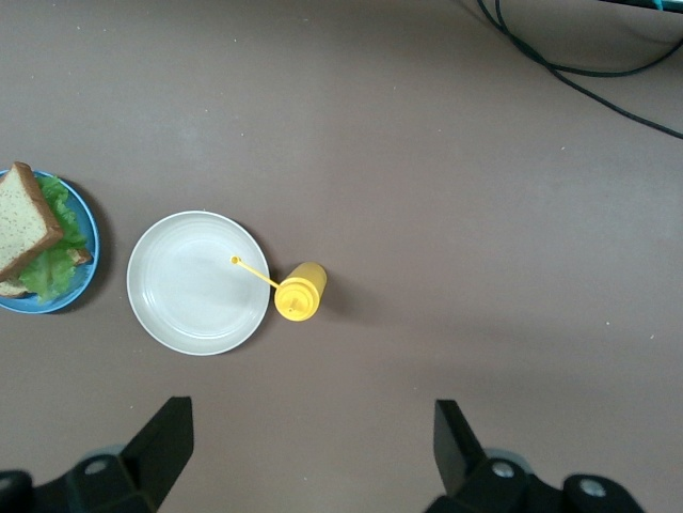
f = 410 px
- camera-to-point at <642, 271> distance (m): 0.563
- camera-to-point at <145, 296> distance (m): 0.576
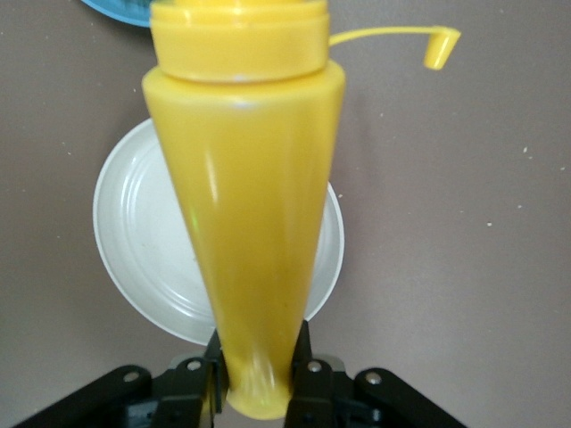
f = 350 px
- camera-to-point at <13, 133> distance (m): 0.291
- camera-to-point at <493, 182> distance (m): 0.250
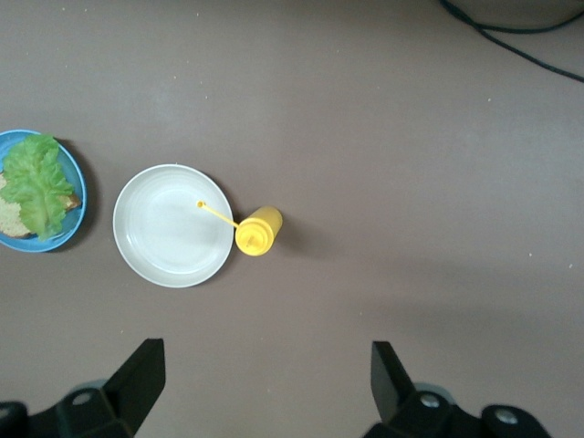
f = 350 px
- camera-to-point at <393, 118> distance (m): 0.538
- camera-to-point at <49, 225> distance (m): 0.568
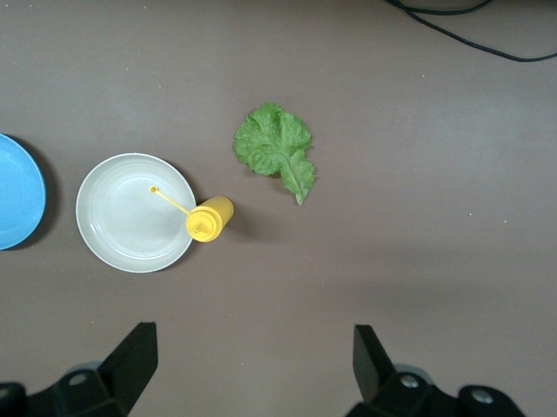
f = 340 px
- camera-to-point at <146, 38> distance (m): 0.536
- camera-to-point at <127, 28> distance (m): 0.533
